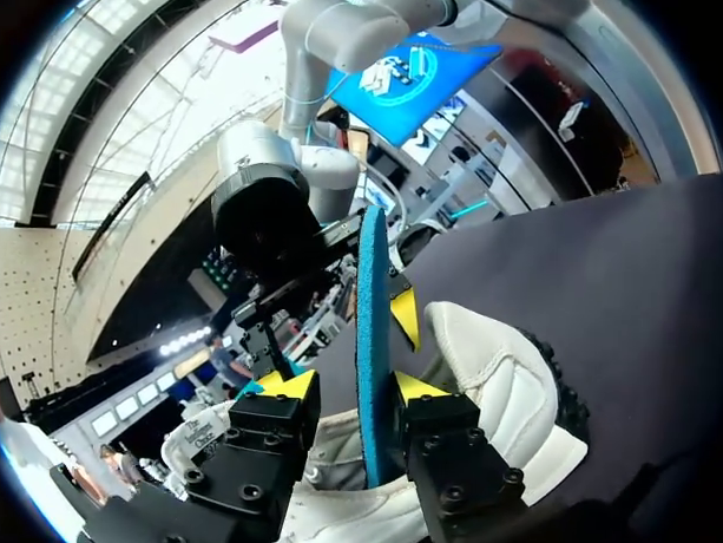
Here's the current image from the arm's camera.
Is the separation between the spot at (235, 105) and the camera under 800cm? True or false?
True.
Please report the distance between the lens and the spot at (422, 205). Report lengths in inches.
84.0
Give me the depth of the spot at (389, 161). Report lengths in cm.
536.3
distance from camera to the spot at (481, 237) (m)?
0.504
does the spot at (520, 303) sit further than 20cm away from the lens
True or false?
True.
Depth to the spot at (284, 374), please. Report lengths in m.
0.157
